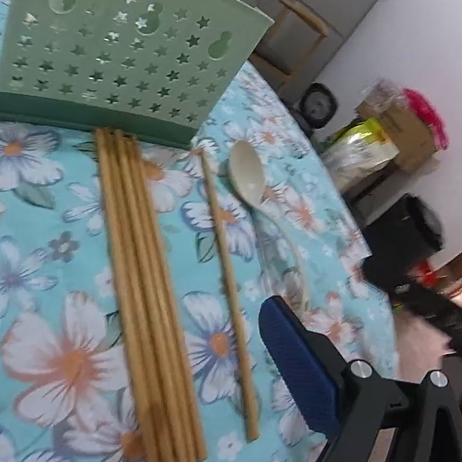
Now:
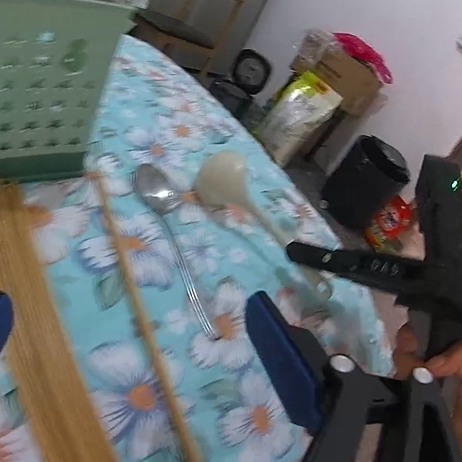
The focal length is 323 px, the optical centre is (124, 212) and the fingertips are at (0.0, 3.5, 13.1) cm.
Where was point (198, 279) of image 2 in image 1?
[271, 262]
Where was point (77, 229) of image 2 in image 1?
[183, 191]
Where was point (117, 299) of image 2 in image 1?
[210, 257]
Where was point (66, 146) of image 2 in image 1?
[184, 119]
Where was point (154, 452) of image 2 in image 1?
[221, 397]
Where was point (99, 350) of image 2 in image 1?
[191, 296]
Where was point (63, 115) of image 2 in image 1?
[192, 91]
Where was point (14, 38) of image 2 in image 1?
[180, 13]
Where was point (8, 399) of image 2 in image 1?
[108, 319]
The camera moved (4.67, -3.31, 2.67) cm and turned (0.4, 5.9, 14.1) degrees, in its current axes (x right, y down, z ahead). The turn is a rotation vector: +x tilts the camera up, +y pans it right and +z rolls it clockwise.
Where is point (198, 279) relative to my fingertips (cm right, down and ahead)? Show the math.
Same point in image 1: (271, 262)
Lens distortion: noticeable, but triangulation still works here
With the camera's turn undone = (271, 262) rotated by (-0.4, -5.9, -14.1) degrees = (240, 230)
Shift in y = 230 - 279 = -49 px
Pixels from centre = 230 - 212 = 18 px
Depth = (focal length × move down - pixels from centre × move ahead) / shift = (323 × (-3.31) - 18 × 2.67) / (-49) = (-1069.13 - 48.06) / (-49) = -1117.19 / (-49) = 22.8 cm
Right of the camera ≈ 5.4 cm
Down from the camera ≈ 4.9 cm
From the fingertips = (right, down, depth) - fingertips = (5.4, 4.9, 22.8) - (0.0, 3.5, 13.1) = (5.4, 1.4, 9.7) cm
If I closed now, would that point be between the fingertips? no
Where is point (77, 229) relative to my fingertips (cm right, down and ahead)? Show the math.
Same point in image 1: (183, 191)
Lens distortion: small
With the camera's turn undone = (183, 191) rotated by (-0.4, -5.9, -14.1) degrees = (143, 184)
Shift in x = 143 - 77 = 66 px
Pixels from centre = 143 - 124 = 19 px
Depth = (focal length × move right - pixels from centre × move ahead) / shift = (323 × 4.67 - 19 × 2.67) / 66 = (1508.41 - 50.73) / 66 = 1457.68 / 66 = 22.1 cm
Right of the camera = (x - centre x) × depth / focal length = (77 - 124) × 22.1 / 323 = -3.2 cm
Down from the camera = (y - centre y) × depth / focal length = (229 - 212) × 22.1 / 323 = 1.2 cm
From the fingertips = (right, down, depth) - fingertips = (-3.2, 1.2, 22.1) - (0.0, 3.5, 13.1) = (-3.2, -2.3, 9.0) cm
If I closed now, would that point be between the fingertips? no
